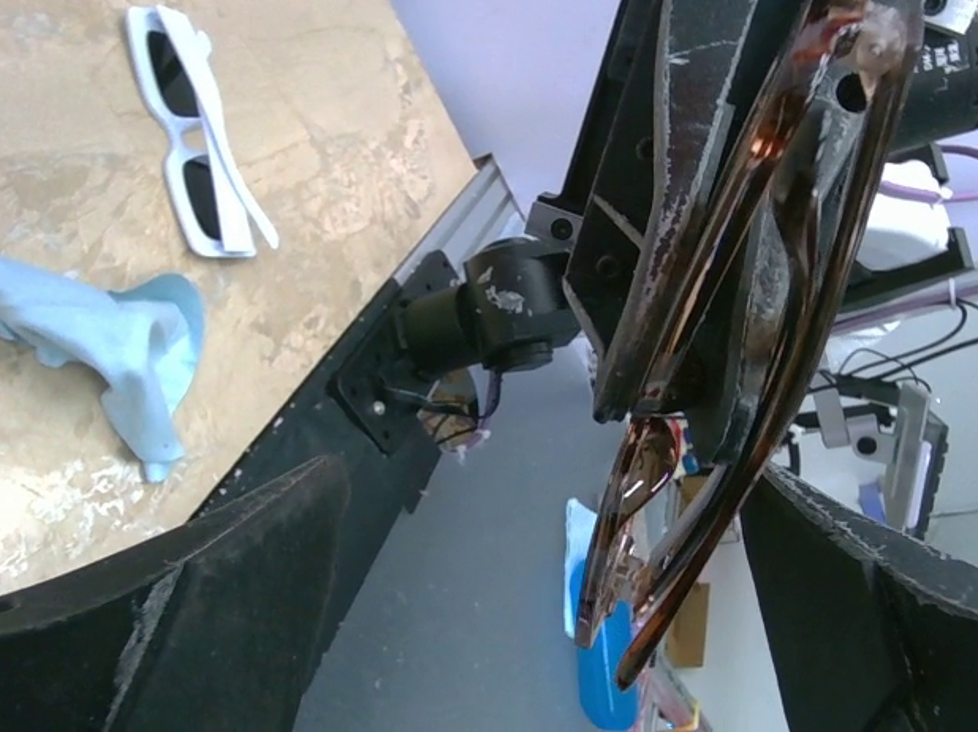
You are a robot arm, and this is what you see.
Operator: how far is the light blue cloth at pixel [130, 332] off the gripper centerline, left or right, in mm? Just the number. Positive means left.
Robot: +187
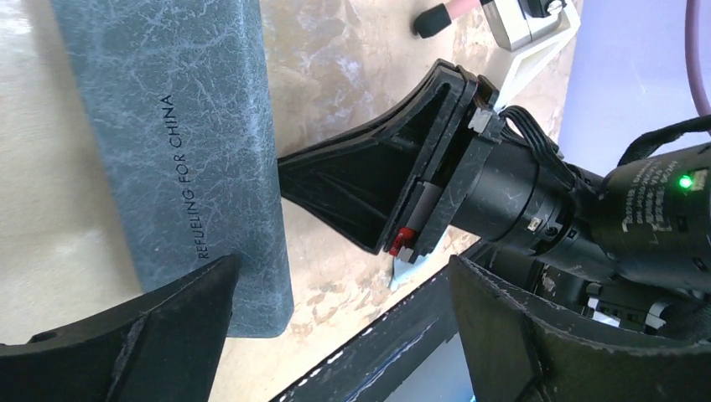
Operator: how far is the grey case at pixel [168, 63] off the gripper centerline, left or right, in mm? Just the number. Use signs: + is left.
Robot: +57
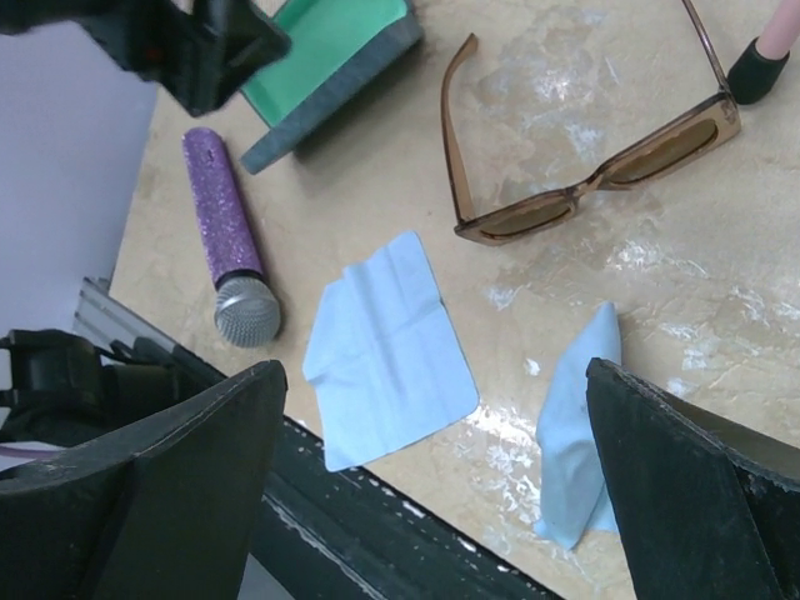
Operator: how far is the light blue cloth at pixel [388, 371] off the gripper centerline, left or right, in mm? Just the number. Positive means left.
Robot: +31
